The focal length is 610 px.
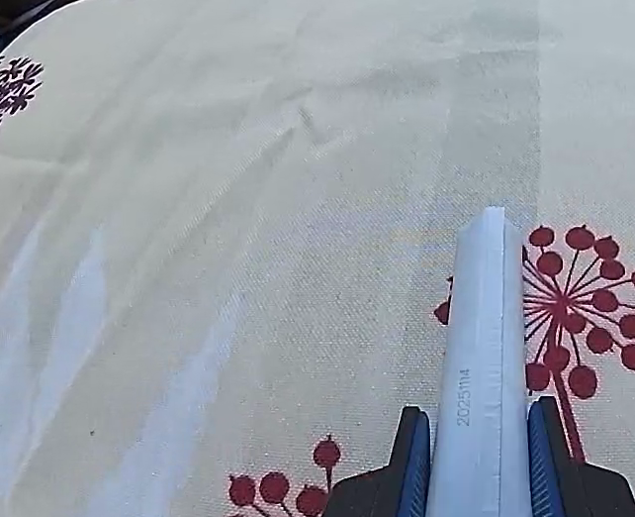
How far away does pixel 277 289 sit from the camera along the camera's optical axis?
0.162m

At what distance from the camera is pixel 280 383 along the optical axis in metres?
0.142

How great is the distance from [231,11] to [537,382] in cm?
24.5

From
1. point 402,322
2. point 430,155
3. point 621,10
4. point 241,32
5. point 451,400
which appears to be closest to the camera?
point 451,400

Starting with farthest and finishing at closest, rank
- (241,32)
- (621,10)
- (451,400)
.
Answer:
(241,32)
(621,10)
(451,400)

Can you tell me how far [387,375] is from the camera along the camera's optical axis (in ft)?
0.448

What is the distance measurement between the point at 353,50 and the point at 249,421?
0.160 m

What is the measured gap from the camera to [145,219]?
0.195m

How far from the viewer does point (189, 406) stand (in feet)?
0.470

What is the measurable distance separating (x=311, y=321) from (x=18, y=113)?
21.9 centimetres

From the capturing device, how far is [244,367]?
14.7cm

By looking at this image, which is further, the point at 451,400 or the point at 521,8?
the point at 521,8

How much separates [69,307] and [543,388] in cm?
13.8

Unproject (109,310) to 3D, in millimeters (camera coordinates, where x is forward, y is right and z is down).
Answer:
(171, -62, 14)

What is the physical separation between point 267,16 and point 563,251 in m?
0.194

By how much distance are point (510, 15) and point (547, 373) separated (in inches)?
6.87

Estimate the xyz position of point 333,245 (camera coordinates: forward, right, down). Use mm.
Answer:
(167, 4, -4)

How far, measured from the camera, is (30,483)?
138 mm

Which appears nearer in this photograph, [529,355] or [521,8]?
[529,355]

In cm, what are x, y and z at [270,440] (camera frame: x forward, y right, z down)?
(13.2, -1.2, 4.0)

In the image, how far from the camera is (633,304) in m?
0.133

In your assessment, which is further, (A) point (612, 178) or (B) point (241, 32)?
(B) point (241, 32)

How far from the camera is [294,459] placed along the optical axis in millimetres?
128
